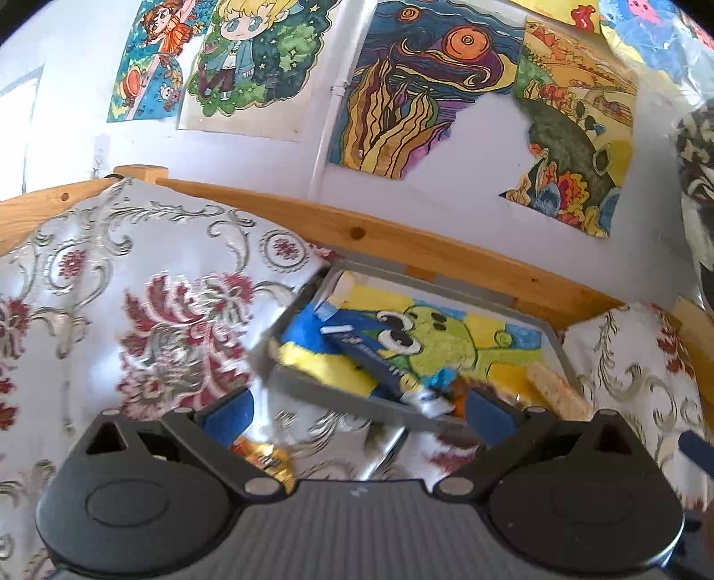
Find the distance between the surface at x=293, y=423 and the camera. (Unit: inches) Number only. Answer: 12.3
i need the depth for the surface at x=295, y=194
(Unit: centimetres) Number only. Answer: 53.5
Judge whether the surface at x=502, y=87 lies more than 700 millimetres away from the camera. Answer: no
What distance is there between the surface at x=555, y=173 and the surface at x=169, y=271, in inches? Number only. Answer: 23.5
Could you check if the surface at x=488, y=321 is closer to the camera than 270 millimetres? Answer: no
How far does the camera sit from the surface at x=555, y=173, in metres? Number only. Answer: 0.466
